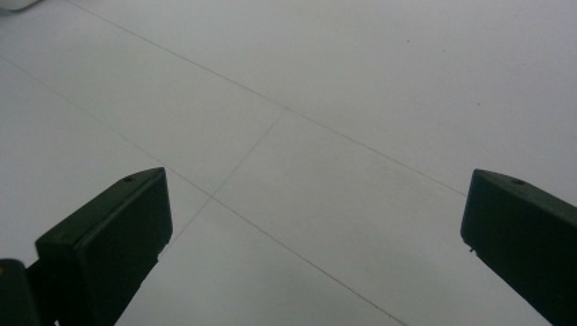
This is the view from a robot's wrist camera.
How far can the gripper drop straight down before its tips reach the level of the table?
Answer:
0.085 meters
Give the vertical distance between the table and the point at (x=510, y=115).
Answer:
0.000 meters
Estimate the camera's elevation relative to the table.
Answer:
0.187 meters
